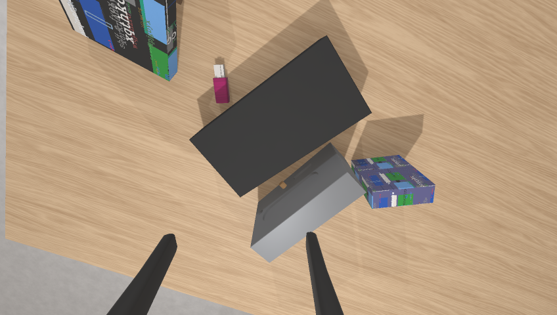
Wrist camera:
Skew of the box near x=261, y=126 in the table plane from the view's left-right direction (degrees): 36°
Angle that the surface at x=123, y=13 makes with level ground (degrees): 43°
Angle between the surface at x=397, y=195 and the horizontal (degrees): 0°
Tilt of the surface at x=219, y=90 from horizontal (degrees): 1°
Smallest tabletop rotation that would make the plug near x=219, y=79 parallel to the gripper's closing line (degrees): 88°
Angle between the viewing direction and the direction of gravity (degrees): 22°
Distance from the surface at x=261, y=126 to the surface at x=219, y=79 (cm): 8.4 centimeters
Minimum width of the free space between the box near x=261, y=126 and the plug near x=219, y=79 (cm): 0.6 centimeters
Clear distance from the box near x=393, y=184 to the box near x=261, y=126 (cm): 6.5 centimeters
